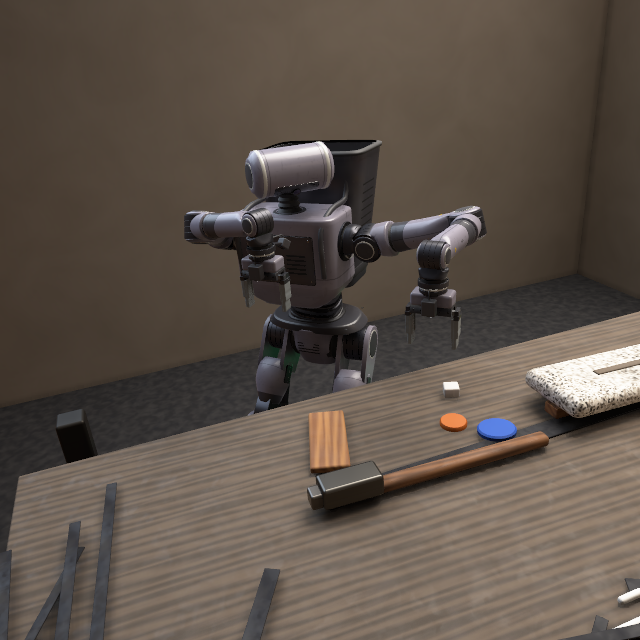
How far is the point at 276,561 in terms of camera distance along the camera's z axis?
1.072 metres

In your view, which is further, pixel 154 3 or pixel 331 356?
pixel 154 3

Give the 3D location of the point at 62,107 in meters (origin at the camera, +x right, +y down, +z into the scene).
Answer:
(-1.216, -1.003, 2.738)

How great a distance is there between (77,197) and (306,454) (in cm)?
216.3

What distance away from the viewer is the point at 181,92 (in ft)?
9.487

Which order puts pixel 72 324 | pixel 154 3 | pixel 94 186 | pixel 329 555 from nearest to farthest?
pixel 329 555
pixel 154 3
pixel 94 186
pixel 72 324

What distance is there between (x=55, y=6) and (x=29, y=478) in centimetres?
221.2

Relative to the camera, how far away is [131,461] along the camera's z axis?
1.377m

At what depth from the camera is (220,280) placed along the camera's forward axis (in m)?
3.330

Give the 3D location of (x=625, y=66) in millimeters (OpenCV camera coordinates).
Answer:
(1850, -1535, 3512)

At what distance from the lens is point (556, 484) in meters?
1.197

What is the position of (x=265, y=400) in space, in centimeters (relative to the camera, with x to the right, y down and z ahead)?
(-19.3, 28.4, 204.9)

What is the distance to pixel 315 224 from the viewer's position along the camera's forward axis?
163.4 centimetres

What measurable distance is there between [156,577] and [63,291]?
2.335 meters

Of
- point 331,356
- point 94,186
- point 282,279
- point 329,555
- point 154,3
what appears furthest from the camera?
point 94,186

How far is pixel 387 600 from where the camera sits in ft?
3.210

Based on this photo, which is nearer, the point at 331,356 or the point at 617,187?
the point at 331,356

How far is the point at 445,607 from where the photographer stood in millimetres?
958

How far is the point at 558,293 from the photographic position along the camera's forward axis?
156.20 inches

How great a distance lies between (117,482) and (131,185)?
2033 millimetres

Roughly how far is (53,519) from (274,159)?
102.8 cm

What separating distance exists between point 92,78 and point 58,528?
226.4 centimetres

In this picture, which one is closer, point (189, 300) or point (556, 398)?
point (556, 398)
